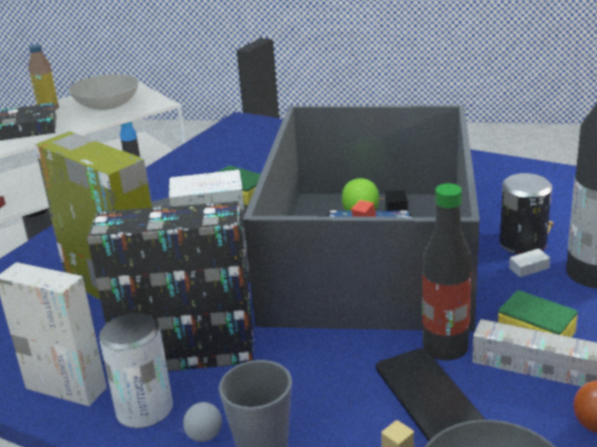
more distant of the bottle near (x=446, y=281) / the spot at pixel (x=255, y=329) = the spot at pixel (x=255, y=329)
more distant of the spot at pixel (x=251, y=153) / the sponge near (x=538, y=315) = the spot at pixel (x=251, y=153)
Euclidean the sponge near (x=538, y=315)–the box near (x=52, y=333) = 60.3 cm
